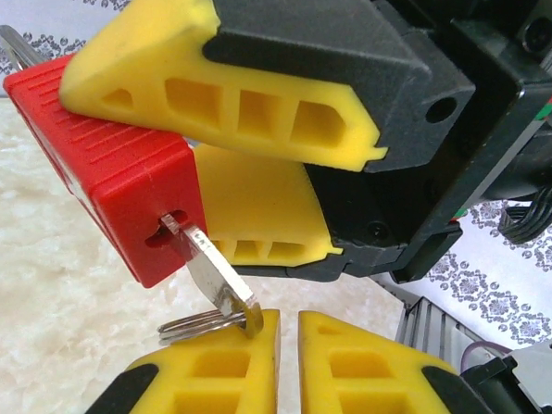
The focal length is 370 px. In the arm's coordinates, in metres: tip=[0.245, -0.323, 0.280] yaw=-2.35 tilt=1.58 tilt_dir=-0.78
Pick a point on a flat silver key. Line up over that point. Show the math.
Flat silver key: pixel (212, 275)
Where the gripper would land: (290, 327)
Error right in the image ≈ -0.026 m
Error up in the image ≈ -0.013 m (measured parallel to the ground, though from here the point appears above the landing spot)
Image right, in the arm's axes = (cos(yaw), sin(yaw)) = (cos(-2.35), sin(-2.35)) = (-0.703, -0.711)
Image up, in the arm's axes = (-sin(yaw), cos(yaw)) = (0.711, -0.703)
Move = error right · image right + error up · image up = -0.026 · (-0.703, -0.711) + (-0.013) · (0.711, -0.703) = (0.009, 0.028) m
New position = tip + move = (0.245, -0.323) + (0.009, 0.028) = (0.254, -0.295) m
Length of the move = √(0.009² + 0.028²) = 0.029 m
Lined up to begin with (within 0.02 m)? 0.029 ≥ 0.02, so no
